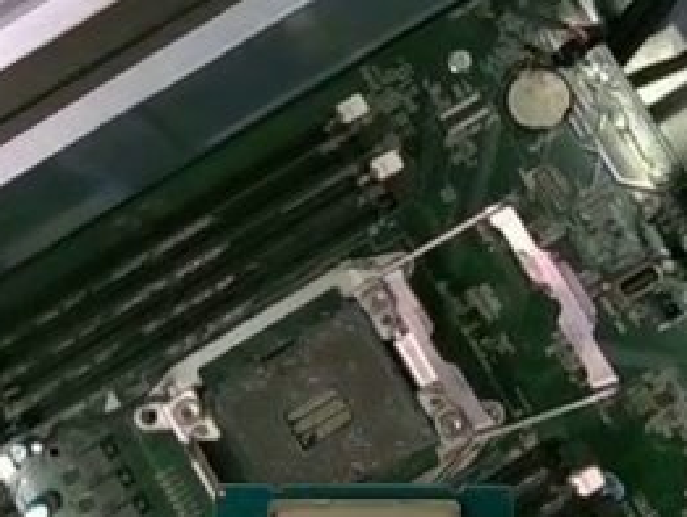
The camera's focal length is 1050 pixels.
how far away is the cpu cover at x=570, y=313 from the camera in this shot

about 0.287 metres

From this vantage point, how far off is the spot at x=431, y=171?

about 0.340 metres

In this picture, how far from the camera is the spot at x=276, y=22?

about 0.193 metres

checking depth order, the spot at x=106, y=11 or the spot at x=593, y=415 nearer the camera?

the spot at x=106, y=11

What's the length of the vector from the cpu cover at x=570, y=313 to the spot at x=431, y=171?

about 0.076 metres

Which of the spot at x=19, y=143 and the spot at x=339, y=11 is at the front, depth-wise?

the spot at x=19, y=143

